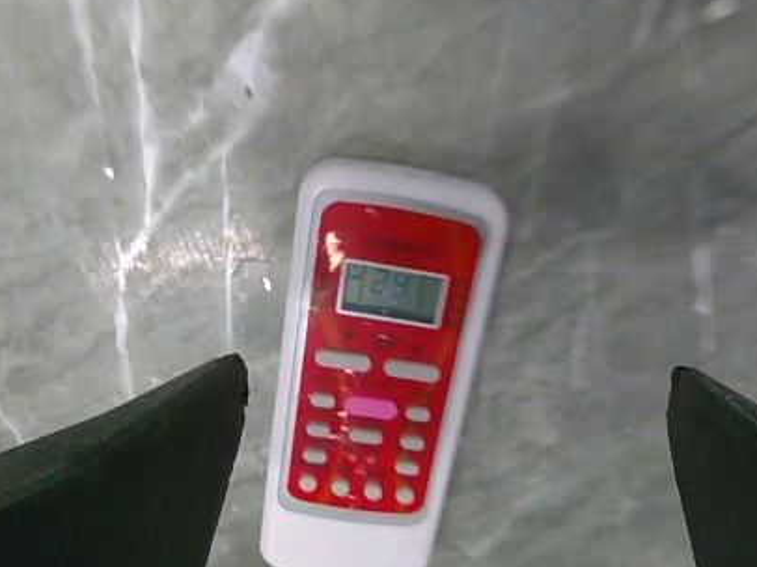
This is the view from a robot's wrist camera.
What is the separation between the fingertips and the white remote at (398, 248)? (Unit: inches) Round it. Say it as you would aloud.
Answer: two inches
